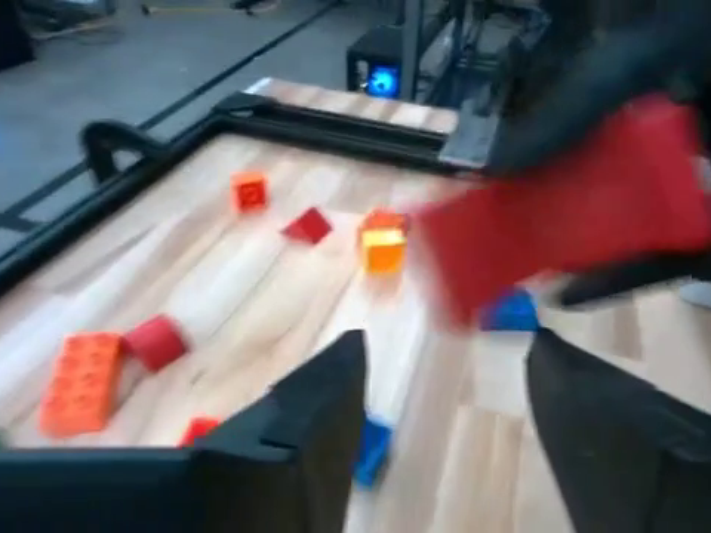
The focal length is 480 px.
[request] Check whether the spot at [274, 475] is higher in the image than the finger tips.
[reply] No.
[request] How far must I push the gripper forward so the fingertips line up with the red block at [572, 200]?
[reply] In the pointing direction, the distance still to close between the jaws and the red block at [572, 200] is 9 mm.
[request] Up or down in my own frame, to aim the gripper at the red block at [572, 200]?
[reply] To aim directly at the red block at [572, 200], the end effector must shift, in its own frame, up.
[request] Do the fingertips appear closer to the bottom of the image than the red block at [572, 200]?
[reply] Yes.
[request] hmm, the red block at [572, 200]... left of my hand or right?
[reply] Measured against the claw, the red block at [572, 200] lies right.
